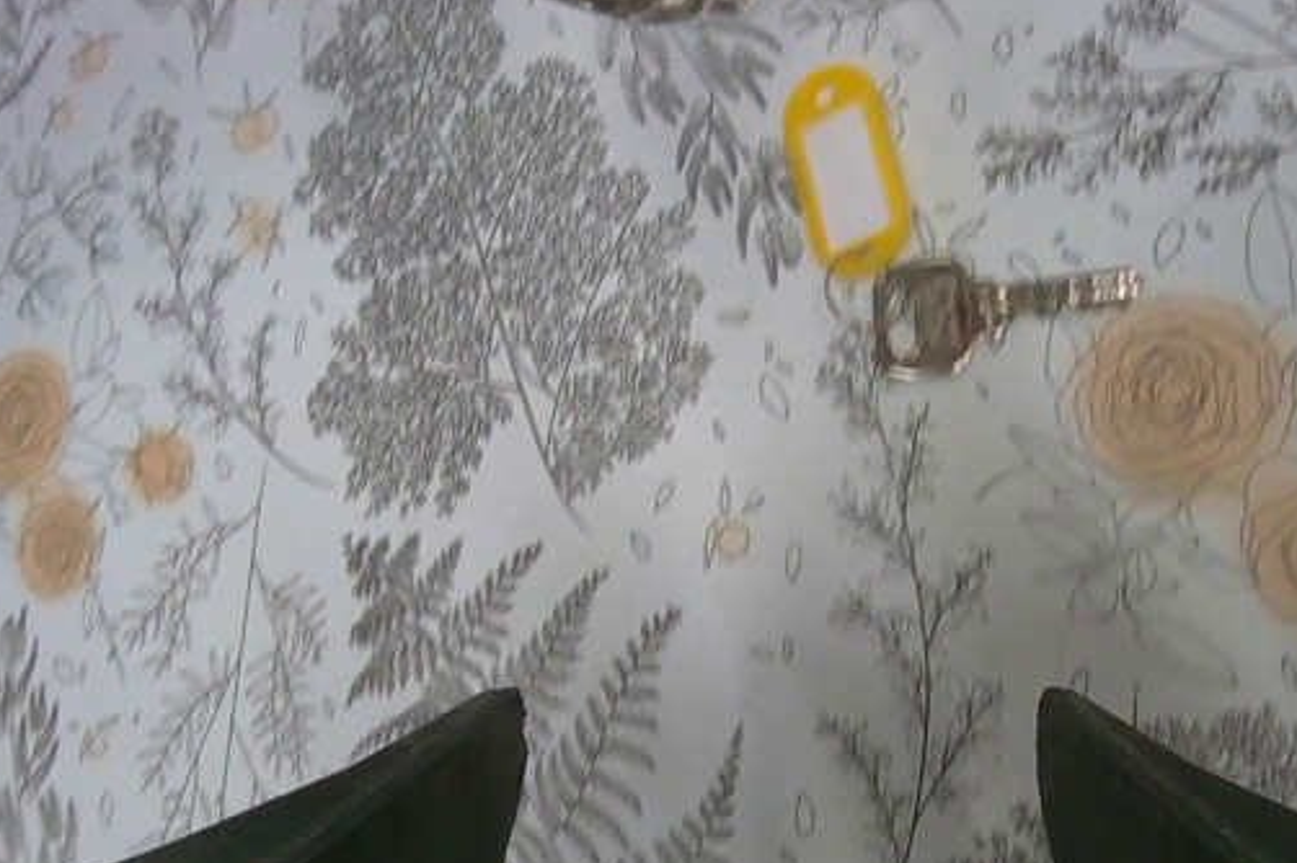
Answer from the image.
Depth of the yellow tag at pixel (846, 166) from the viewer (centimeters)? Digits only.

21.7

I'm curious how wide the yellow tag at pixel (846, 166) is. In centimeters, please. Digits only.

2.2

